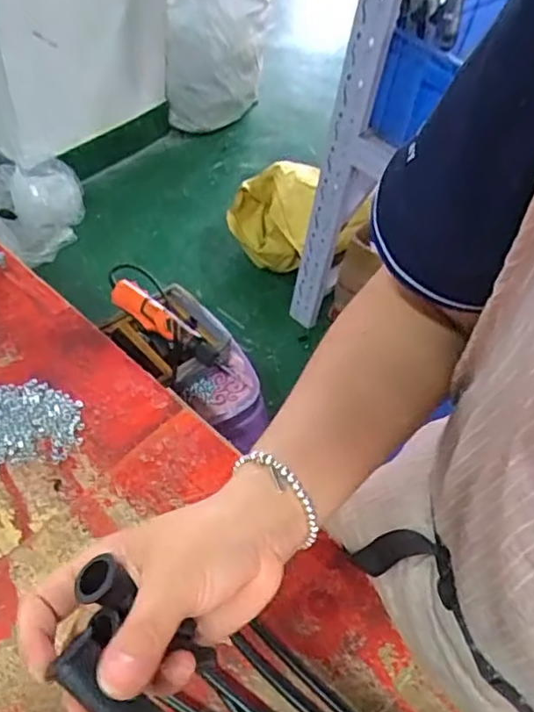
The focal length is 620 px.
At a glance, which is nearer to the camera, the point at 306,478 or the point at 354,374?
the point at 306,478

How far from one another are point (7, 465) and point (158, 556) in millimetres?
386

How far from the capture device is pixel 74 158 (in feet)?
7.32

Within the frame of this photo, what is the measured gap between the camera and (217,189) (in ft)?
8.19

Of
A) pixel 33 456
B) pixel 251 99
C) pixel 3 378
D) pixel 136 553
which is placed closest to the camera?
pixel 136 553

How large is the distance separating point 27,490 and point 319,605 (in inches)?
11.73

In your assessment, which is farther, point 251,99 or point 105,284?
point 251,99

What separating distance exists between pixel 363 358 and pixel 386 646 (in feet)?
0.98

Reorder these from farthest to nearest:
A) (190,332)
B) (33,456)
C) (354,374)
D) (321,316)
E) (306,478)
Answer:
(321,316), (190,332), (33,456), (354,374), (306,478)

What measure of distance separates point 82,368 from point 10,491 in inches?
6.69

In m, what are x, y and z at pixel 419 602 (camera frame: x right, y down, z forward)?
(0.102, 0.168, 0.413)

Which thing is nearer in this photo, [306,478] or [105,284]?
[306,478]

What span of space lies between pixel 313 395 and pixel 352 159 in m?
1.29

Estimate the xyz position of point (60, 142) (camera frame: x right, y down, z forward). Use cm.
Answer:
(-82.0, -82.2, 250.8)

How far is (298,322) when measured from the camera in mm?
1990

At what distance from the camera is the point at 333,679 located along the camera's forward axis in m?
0.49

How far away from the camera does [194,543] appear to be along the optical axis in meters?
0.27

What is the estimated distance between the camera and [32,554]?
1.723 ft

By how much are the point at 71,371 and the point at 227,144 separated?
217.9 cm

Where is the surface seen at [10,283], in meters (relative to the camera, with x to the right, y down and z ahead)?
(-0.318, -0.089, 0.758)

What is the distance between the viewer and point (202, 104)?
98.99 inches

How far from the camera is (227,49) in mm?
2390

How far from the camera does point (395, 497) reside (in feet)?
1.55
